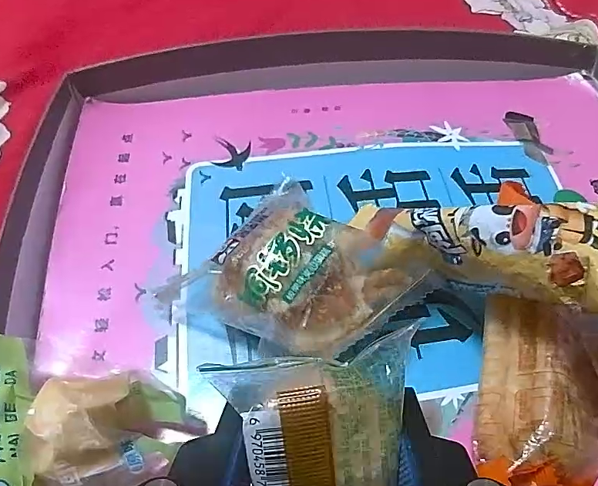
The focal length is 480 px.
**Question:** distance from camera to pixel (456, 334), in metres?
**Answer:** 0.155 m

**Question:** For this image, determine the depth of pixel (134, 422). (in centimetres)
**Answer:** 12.2 cm

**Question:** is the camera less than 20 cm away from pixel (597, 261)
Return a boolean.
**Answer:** true

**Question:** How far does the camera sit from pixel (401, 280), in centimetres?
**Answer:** 14.4 cm

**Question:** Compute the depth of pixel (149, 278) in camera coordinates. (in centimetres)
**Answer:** 17.3 cm

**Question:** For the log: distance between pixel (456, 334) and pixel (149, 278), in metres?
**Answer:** 0.114 m

